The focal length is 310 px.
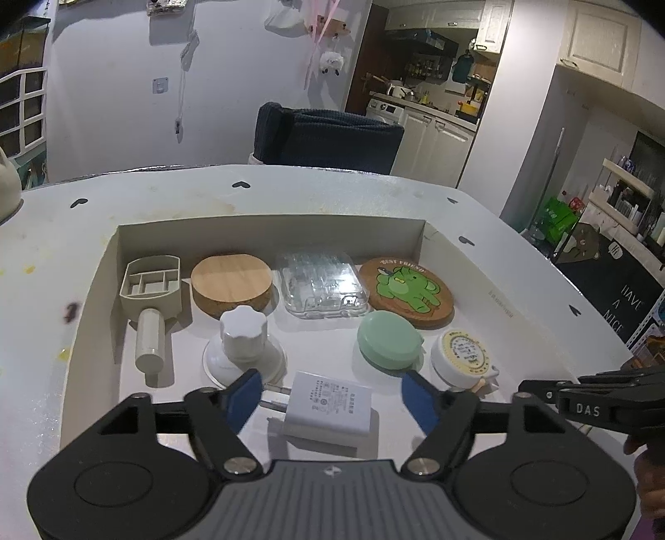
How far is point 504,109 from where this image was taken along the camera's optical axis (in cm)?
135.2

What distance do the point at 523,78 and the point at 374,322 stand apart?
1903 mm

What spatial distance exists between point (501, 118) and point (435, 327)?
1829 mm

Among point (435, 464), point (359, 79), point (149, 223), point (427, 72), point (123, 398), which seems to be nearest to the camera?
point (435, 464)

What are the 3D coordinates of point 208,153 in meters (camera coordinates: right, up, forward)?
(-0.440, 0.533, 0.954)

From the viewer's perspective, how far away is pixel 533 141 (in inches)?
49.51

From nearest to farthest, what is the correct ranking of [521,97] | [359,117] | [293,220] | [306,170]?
[293,220] < [306,170] < [359,117] < [521,97]

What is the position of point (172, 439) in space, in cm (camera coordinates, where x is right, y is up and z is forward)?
(-8.7, -7.5, 14.4)

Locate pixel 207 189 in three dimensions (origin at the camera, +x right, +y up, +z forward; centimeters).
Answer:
(-17.8, 16.4, 40.0)

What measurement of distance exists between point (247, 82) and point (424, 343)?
3.411ft

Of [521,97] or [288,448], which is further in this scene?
[521,97]

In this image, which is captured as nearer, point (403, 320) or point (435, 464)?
point (435, 464)

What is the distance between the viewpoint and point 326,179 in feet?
1.661

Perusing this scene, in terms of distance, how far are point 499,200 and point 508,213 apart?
0.320 feet

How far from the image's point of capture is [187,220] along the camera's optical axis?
232 millimetres

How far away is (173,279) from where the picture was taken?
228 mm

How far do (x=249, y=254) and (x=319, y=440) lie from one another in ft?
0.553

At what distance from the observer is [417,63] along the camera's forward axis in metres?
2.458

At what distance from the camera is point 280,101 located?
0.916m

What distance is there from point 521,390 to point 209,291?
0.265m

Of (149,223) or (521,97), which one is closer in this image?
(149,223)

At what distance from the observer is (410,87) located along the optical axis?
265.3cm

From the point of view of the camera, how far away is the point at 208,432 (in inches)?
2.83
